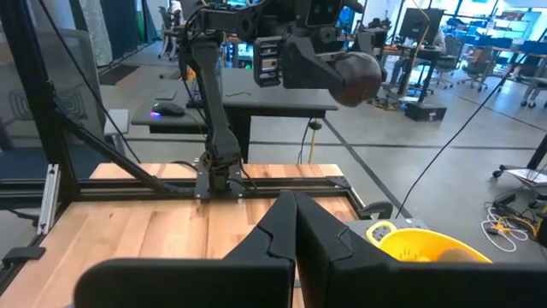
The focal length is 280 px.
Operator: How far off is the spot at pixel column 470, row 168 from whoever took this picture? Tell me briefly.
Robot: It's about 9.7 ft away.
Operator: What depth does the camera see the spot at pixel column 179, row 237 at? Tell me briefly.
Robot: About 2.0 ft.
Operator: Give the depth of the spot at pixel column 138, row 53 relative to the camera. Tell me briefly.
Robot: 19.7 ft or so.
Operator: Say the depth of the spot at pixel column 405, row 170. Tell me briefly.
Robot: 9.2 ft, roughly.
Operator: Need depth of the spot at pixel column 476, row 154 from the camera. Tell me briefly.
Robot: Roughly 10.8 ft.
Operator: Has the spot at pixel column 402, row 137 got more than 5.1 ft of space between it and the camera? Reply YES or NO.
Robot: YES
Operator: Estimate how far from the lens the spot at pixel column 349, row 151 is. Tell me briefly.
Robot: Looks like 10.1 ft.
Operator: Let me check the distance from the spot at pixel column 138, row 53 to the spot at pixel column 179, row 237. Tell me briefly.
Robot: approx 21.3 ft
